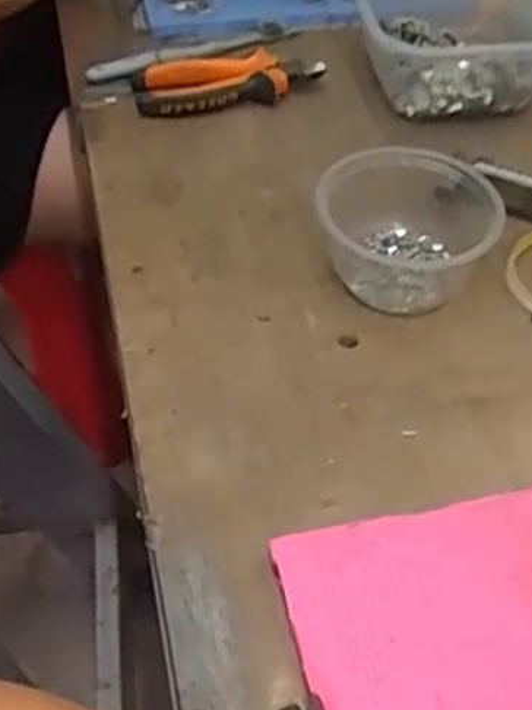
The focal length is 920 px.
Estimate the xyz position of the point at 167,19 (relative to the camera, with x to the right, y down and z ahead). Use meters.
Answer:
(-0.084, -0.287, 0.794)

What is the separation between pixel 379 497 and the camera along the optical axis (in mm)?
492

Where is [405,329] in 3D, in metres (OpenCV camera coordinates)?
(0.088, -0.016, 0.575)

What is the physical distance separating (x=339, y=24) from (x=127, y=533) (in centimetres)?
62.6

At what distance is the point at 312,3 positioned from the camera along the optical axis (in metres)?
0.800

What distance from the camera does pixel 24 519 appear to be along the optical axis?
1101 millimetres

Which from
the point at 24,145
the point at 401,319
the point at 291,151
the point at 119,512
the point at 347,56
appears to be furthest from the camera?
the point at 119,512

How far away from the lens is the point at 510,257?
24.34 inches

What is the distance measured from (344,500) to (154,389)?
13.3cm

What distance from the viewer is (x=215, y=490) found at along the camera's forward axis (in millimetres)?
496

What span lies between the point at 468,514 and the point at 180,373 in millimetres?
188

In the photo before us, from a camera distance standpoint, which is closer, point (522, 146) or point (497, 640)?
point (497, 640)

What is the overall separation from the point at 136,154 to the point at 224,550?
32.2 centimetres

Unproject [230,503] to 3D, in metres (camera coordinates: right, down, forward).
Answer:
(-0.019, 0.079, 0.492)

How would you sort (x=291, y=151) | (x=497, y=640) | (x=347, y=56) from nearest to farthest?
(x=497, y=640) < (x=291, y=151) < (x=347, y=56)

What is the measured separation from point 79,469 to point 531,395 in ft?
1.948

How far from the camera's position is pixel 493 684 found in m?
0.415

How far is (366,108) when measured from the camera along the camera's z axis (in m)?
0.734

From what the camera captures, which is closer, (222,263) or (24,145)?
(222,263)

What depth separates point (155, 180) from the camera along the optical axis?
65.3cm

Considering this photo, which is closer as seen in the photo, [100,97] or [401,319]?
[401,319]

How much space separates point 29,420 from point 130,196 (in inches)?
14.41

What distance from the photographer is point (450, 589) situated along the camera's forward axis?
445mm
